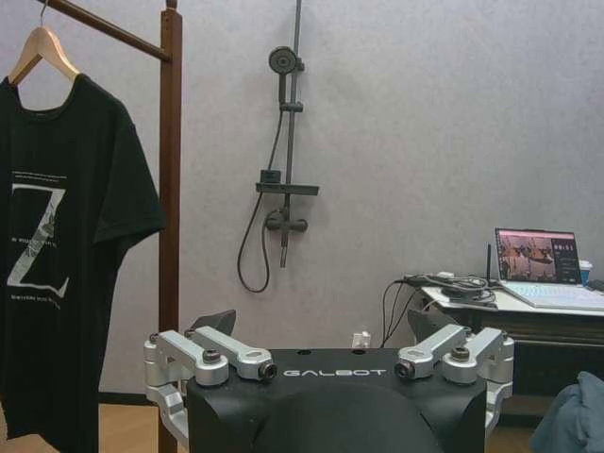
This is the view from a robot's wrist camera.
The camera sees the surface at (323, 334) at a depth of 1.79 meters.
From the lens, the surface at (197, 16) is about 1.66 meters away.
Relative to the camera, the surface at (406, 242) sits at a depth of 1.75 meters.
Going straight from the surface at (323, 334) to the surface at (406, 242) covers 0.59 meters.
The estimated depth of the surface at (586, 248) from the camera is 1.74 meters.
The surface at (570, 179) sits 1.71 meters from the camera.
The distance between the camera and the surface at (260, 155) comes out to 1.72 meters.
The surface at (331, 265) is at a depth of 1.76 meters.
